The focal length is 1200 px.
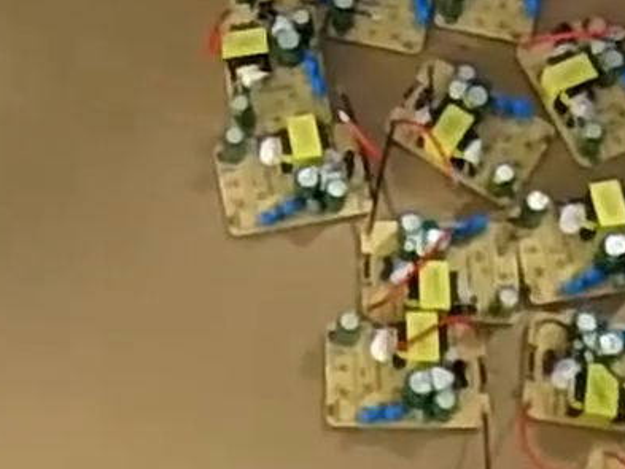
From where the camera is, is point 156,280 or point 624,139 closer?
point 624,139

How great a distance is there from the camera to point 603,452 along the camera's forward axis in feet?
1.26

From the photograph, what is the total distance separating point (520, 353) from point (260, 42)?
13.9 centimetres

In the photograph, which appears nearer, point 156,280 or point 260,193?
point 260,193

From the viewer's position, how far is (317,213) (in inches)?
16.08

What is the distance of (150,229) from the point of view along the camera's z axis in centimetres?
47.2

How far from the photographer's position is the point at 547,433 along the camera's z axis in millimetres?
388

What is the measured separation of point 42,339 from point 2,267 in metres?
0.03

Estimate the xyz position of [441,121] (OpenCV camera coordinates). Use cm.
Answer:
(4.4, -3.9, 41.2)

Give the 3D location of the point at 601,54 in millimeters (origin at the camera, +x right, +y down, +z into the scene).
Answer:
(101, -63, 422)

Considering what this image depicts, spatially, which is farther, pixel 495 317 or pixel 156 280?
pixel 156 280

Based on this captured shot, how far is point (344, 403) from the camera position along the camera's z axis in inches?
15.34

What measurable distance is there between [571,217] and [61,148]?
190mm

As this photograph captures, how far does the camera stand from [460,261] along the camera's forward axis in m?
0.41

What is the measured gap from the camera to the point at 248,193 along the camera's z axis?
1.358 ft

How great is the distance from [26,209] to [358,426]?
5.99 inches

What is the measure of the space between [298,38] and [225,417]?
0.508ft

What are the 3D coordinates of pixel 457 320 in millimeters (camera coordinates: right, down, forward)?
(47, 28, 397)

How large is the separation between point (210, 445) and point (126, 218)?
0.310 ft

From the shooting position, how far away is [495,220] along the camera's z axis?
1.361ft

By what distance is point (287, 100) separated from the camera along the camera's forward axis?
0.42 m
